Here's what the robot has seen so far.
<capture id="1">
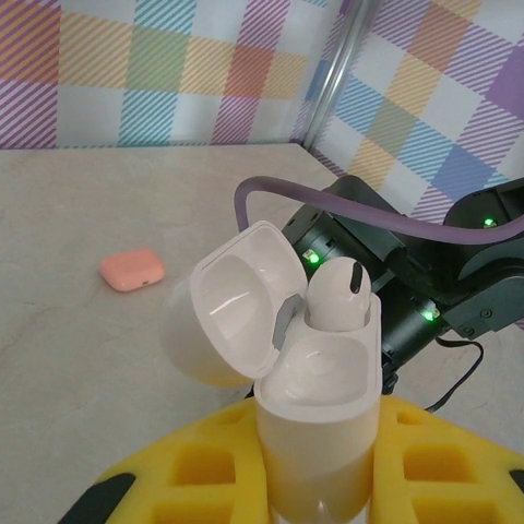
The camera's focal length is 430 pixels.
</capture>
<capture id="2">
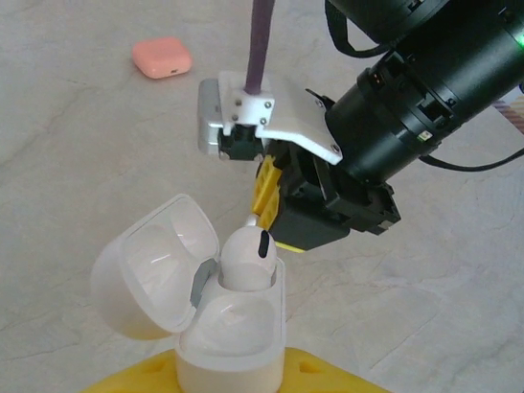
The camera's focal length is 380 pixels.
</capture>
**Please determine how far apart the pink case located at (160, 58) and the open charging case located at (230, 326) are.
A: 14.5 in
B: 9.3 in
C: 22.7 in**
A: 14.5 in

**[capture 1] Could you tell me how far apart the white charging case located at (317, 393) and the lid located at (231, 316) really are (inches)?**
0.8 in.

